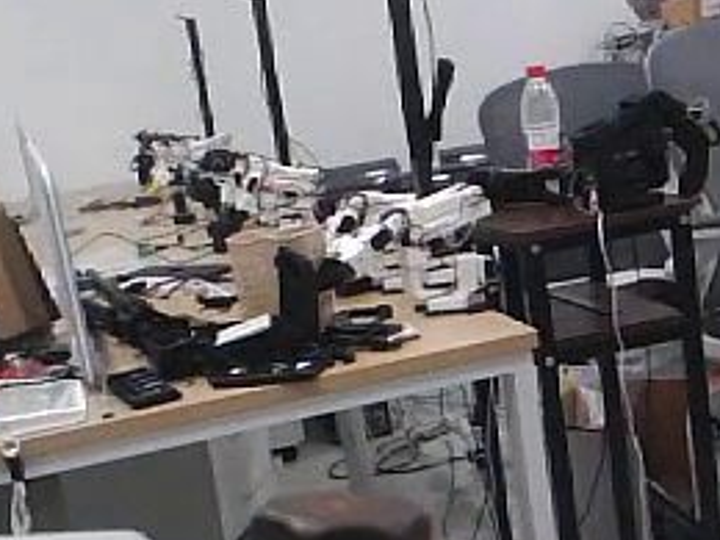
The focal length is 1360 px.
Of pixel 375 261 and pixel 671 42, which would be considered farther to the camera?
pixel 671 42

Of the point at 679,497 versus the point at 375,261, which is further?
the point at 679,497

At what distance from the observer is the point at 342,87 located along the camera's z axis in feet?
14.98

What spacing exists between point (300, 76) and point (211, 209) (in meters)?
1.25

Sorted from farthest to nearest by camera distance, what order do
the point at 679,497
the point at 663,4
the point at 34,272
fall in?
the point at 663,4 > the point at 679,497 > the point at 34,272

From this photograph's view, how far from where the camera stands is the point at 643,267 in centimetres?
230.4

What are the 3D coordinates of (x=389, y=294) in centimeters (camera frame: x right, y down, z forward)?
(4.6, 3.9, 214.3)

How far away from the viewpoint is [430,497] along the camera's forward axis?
10.705 feet

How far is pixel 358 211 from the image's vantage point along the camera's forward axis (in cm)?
209.5

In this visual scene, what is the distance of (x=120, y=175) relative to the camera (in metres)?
4.42

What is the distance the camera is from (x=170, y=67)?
4.41 m

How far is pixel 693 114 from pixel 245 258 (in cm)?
72.1

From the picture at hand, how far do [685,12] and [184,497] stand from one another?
263.1 centimetres

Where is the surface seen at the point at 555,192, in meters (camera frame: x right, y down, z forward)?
(0.313, -0.124, 2.201)

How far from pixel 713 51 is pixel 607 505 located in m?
0.90

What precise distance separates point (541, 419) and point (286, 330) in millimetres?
460

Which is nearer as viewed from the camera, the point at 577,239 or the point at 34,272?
the point at 577,239

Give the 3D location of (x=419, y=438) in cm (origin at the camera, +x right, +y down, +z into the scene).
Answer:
(16.2, 46.0, 368.5)

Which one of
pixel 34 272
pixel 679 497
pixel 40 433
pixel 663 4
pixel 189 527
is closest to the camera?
pixel 40 433

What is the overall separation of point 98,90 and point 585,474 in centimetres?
242.1

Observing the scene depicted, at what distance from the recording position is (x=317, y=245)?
2.01 meters

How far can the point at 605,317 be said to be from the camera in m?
2.18

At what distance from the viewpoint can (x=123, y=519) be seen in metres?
3.10
